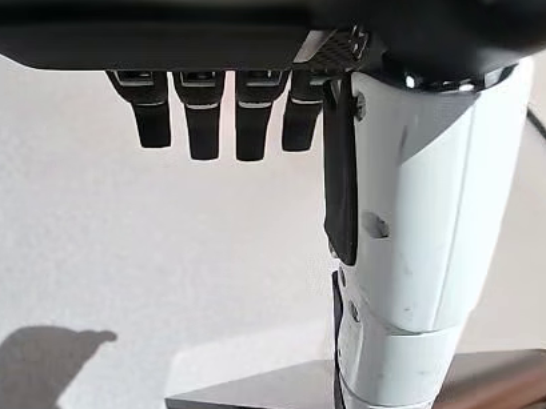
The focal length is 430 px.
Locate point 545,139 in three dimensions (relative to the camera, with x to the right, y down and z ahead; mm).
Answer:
(1050, -258, 1774)

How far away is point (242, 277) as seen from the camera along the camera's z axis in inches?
29.10

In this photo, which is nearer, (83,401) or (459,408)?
(459,408)

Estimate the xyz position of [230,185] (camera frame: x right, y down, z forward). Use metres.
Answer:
(-0.083, -0.037, 0.830)

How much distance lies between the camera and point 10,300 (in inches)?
21.25

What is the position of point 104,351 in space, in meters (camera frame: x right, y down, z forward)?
(-0.224, 0.195, 0.569)

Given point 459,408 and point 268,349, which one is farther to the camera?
point 268,349

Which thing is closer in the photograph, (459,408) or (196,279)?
(459,408)

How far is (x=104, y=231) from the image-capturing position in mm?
653

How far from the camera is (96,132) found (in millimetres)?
738

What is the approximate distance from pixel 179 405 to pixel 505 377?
365mm

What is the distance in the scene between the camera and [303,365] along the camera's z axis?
0.69 metres

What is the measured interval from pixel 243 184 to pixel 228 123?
0.16 metres

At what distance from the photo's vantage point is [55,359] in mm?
535

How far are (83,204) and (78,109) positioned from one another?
198mm

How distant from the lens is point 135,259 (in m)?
0.66

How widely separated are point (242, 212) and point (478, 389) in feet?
1.68

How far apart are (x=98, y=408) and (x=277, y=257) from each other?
0.38 m

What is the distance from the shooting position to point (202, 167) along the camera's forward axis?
2.685 feet

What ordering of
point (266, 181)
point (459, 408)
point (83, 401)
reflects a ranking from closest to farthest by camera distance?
1. point (459, 408)
2. point (83, 401)
3. point (266, 181)

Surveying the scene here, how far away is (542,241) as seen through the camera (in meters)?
1.35

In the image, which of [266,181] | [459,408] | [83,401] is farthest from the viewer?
[266,181]

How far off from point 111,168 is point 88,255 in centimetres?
16.5
